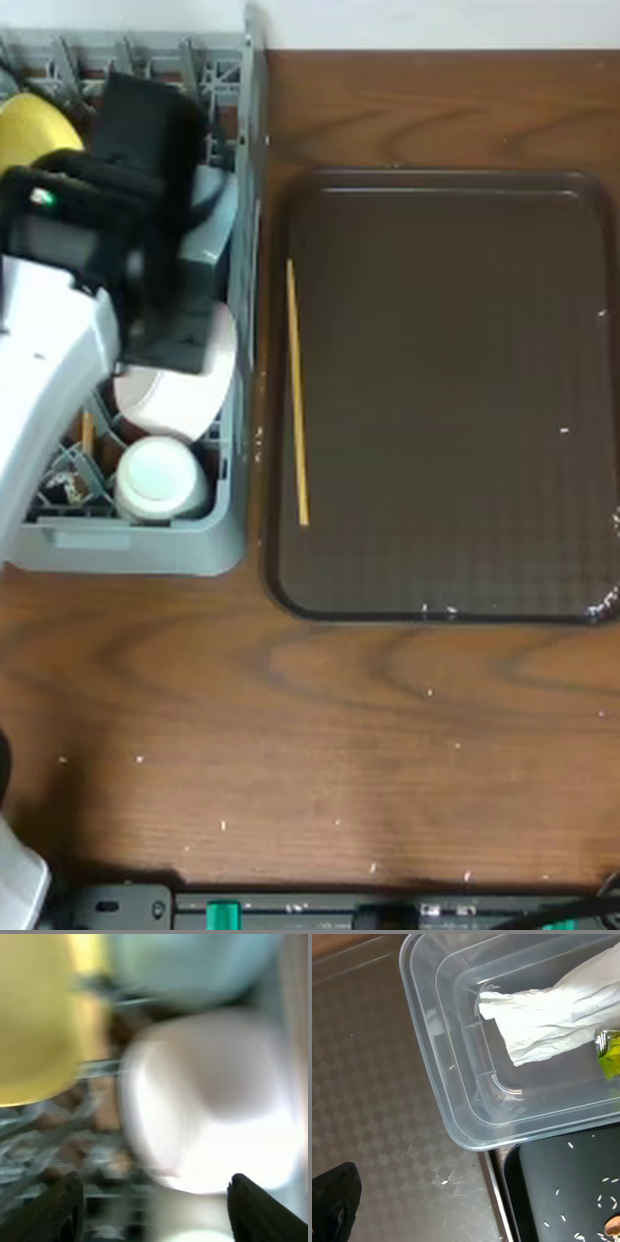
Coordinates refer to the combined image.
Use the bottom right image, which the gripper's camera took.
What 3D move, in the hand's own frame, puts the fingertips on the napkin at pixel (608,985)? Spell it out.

right: nine centimetres, up: five centimetres and forward: sixteen centimetres

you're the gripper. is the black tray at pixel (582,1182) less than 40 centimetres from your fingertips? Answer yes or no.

yes

